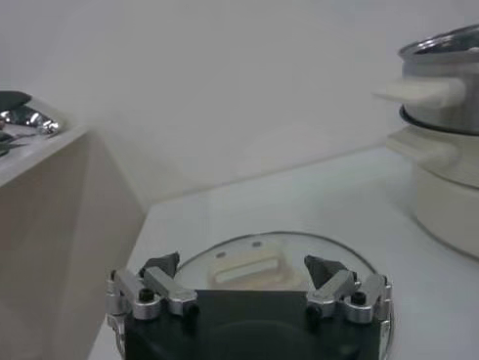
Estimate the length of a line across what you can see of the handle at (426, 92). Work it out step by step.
Actual size ≈ 8.6 cm
Opposite edges: (373, 91), (465, 93)
Size in pixels = √((465 − 373)² + (93 − 91)²) = 92 px
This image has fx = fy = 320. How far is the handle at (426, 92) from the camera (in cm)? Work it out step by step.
Distance = focal length × actual size ÷ size in pixels = 320 × 8.6 ÷ 92 = 29.9 cm
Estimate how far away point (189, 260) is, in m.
0.467
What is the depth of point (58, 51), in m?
0.601
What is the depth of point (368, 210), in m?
0.481
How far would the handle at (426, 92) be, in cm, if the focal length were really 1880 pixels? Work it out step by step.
Distance = focal length × actual size ÷ size in pixels = 1880 × 8.6 ÷ 92 = 175.7 cm
